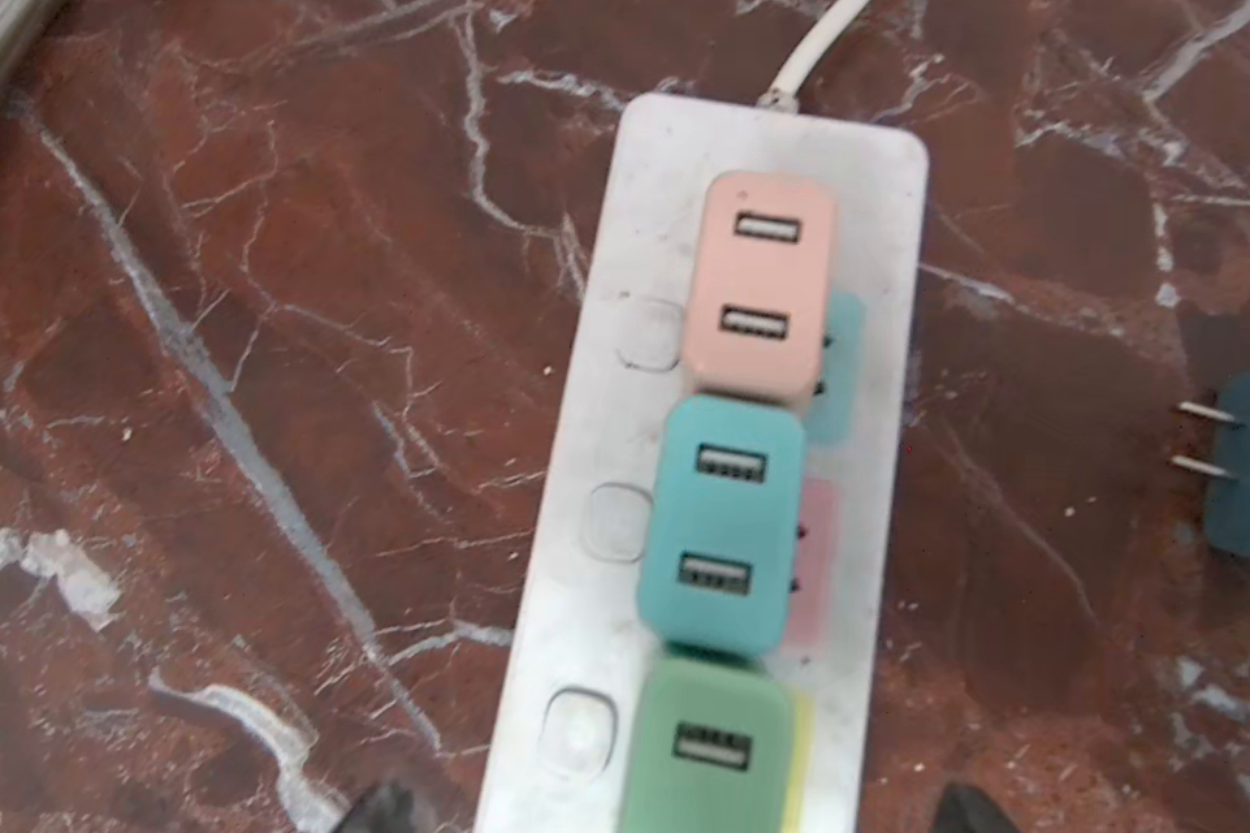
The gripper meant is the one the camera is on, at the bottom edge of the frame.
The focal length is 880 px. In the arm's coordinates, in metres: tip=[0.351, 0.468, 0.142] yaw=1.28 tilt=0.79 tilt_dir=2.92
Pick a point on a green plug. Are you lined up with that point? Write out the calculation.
Green plug: pixel (699, 818)
Spot straight below the gripper: (692, 764)
Gap right in the picture ≈ 0.001 m
Gap up in the picture ≈ -0.008 m
Picture right, in the arm's axes = (cos(yaw), sin(yaw)) = (cos(1.28), sin(1.28)) = (0.287, 0.958)
Picture up, in the arm's axes = (-sin(yaw), cos(yaw)) = (-0.958, 0.287)
Move = gap right × picture right + gap up × picture up = 0.001 × (0.287, 0.958) + (-0.008) × (-0.958, 0.287) = (0.008, -0.001) m
New position = tip + move = (0.351, 0.468) + (0.008, -0.001) = (0.359, 0.467) m
Distance to move = √(0.008² + (-0.001)²) = 0.008 m
Lined up (within 0.02 m)? 0.008 < 0.02, so yes
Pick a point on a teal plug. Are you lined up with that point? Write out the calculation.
Teal plug: pixel (725, 522)
Spot straight below the gripper: (692, 764)
Gap right in the picture ≈ 0.006 m
Gap up in the picture ≈ 0.036 m
Picture right, in the arm's axes = (cos(yaw), sin(yaw)) = (cos(1.28), sin(1.28)) = (0.287, 0.958)
Picture up, in the arm's axes = (-sin(yaw), cos(yaw)) = (-0.958, 0.287)
Move = gap right × picture right + gap up × picture up = 0.006 × (0.287, 0.958) + 0.036 × (-0.958, 0.287) = (-0.033, 0.016) m
New position = tip + move = (0.351, 0.468) + (-0.033, 0.016) = (0.318, 0.484) m
Distance to move = √((-0.033)² + 0.016²) = 0.037 m
Lined up (within 0.02 m)? 0.037 ≥ 0.02, so no
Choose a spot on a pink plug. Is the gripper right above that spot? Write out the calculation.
Pink plug: pixel (762, 289)
Spot straight below the gripper: (692, 764)
Gap right in the picture ≈ 0.013 m
Gap up in the picture ≈ 0.075 m
Picture right, in the arm's axes = (cos(yaw), sin(yaw)) = (cos(1.28), sin(1.28)) = (0.287, 0.958)
Picture up, in the arm's axes = (-sin(yaw), cos(yaw)) = (-0.958, 0.287)
Move = gap right × picture right + gap up × picture up = 0.013 × (0.287, 0.958) + 0.075 × (-0.958, 0.287) = (-0.068, 0.034) m
New position = tip + move = (0.351, 0.468) + (-0.068, 0.034) = (0.283, 0.502) m
Distance to move = √((-0.068)² + 0.034²) = 0.076 m
Lined up (within 0.02 m)? 0.076 ≥ 0.02, so no
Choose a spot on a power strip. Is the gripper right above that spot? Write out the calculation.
Power strip: pixel (567, 616)
Spot straight below the gripper: (692, 764)
Gap right in the picture ≈ -0.030 m
Gap up in the picture ≈ 0.022 m
Picture right, in the arm's axes = (cos(yaw), sin(yaw)) = (cos(1.28), sin(1.28)) = (0.287, 0.958)
Picture up, in the arm's axes = (-sin(yaw), cos(yaw)) = (-0.958, 0.287)
Move = gap right × picture right + gap up × picture up = -0.030 × (0.287, 0.958) + 0.022 × (-0.958, 0.287) = (-0.030, -0.022) m
New position = tip + move = (0.351, 0.468) + (-0.030, -0.022) = (0.321, 0.446) m
Distance to move = √((-0.030)² + (-0.022)²) = 0.037 m
Lined up (within 0.02 m)? 0.037 ≥ 0.02, so no
